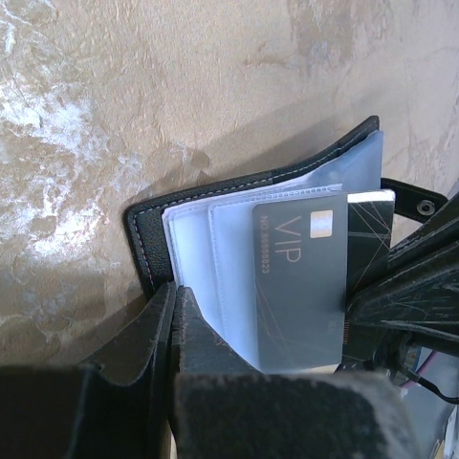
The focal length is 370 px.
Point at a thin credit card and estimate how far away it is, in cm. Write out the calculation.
Position in the image: (300, 236)
Edge pixels: (256, 285), (345, 282)
Size in the image = √((345 - 256)² + (285 - 282)²) = 89 px
True size ≈ 3.7 cm
Depth = focal length × true size / size in the image = 370 × 3.7 / 89 = 15.4 cm
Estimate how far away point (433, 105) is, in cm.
37.6
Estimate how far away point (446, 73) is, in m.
0.39
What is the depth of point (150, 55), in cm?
13.3
